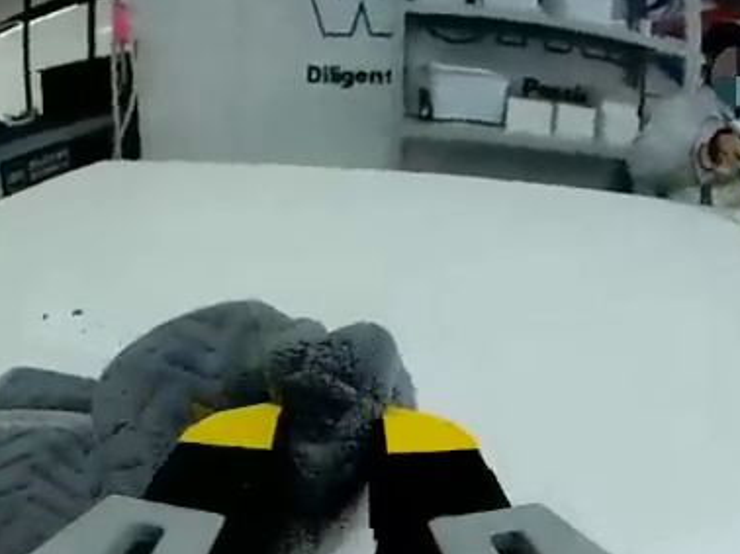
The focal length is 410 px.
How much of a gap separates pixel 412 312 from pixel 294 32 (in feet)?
7.622

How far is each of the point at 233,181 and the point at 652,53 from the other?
2.610 m

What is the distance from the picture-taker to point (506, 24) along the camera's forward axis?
1980mm

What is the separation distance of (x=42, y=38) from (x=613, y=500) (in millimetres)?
4686

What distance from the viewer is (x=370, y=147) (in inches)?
94.07

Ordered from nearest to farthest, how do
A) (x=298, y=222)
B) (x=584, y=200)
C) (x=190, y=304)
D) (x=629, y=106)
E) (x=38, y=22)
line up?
(x=190, y=304)
(x=298, y=222)
(x=584, y=200)
(x=629, y=106)
(x=38, y=22)

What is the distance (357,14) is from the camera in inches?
80.85

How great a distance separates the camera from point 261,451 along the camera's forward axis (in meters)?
0.084

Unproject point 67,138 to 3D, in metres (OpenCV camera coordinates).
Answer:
(-1.726, -0.752, 1.806)

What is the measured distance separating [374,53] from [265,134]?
2.724 ft

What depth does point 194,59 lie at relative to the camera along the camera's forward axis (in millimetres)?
2099

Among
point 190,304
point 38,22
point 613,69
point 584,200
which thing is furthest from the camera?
point 38,22

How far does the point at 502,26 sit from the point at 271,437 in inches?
99.32

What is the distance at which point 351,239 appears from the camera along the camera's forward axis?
0.493 m

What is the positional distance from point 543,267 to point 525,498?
304 millimetres

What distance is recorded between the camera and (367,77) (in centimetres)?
221.6

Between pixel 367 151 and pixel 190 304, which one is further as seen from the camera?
pixel 367 151

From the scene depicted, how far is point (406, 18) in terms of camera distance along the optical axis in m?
2.021

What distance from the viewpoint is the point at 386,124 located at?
2.326 metres

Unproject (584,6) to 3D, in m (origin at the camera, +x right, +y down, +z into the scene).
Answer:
(1.026, -1.150, 1.391)

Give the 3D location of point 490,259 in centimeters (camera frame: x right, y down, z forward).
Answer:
(13.7, -1.7, 45.7)

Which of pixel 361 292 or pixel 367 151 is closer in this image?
pixel 361 292

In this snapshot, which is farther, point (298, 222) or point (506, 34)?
point (506, 34)
